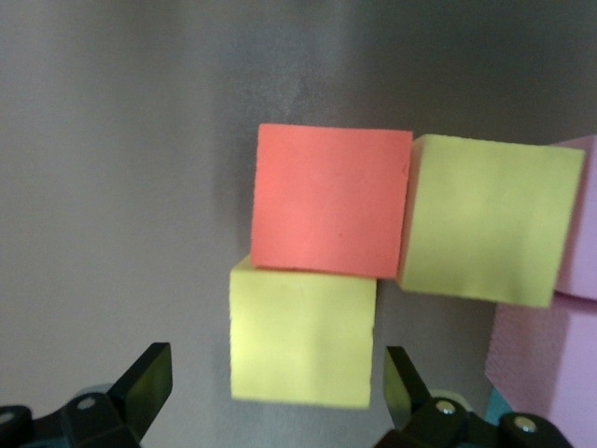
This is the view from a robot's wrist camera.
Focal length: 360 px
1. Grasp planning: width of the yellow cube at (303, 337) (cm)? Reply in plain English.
For the yellow cube at (303, 337), the width is 6.2 centimeters.
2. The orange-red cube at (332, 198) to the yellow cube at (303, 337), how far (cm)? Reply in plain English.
The distance from the orange-red cube at (332, 198) to the yellow cube at (303, 337) is 6.1 centimeters.
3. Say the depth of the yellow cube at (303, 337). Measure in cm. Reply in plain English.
The yellow cube at (303, 337) sits 15.6 centimeters from the camera.
